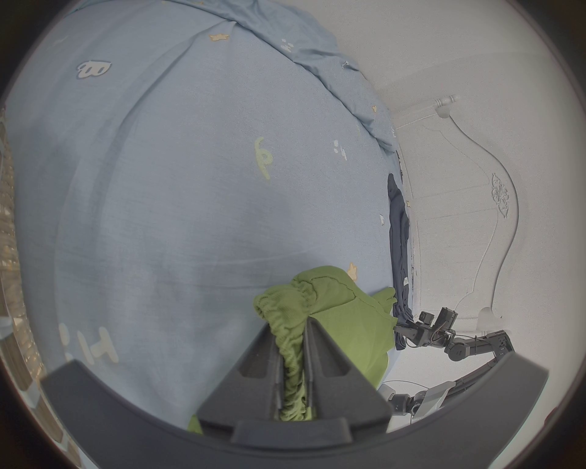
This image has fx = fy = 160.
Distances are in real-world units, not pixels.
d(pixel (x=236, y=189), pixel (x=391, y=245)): 0.486 m.
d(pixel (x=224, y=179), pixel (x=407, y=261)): 0.770 m.
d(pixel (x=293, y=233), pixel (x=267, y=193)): 0.053 m.
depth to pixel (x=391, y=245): 0.452 m.
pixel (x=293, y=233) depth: 0.179 m.
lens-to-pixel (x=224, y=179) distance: 0.131 m.
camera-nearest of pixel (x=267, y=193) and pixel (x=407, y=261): Pixel (x=267, y=193).
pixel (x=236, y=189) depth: 0.138 m.
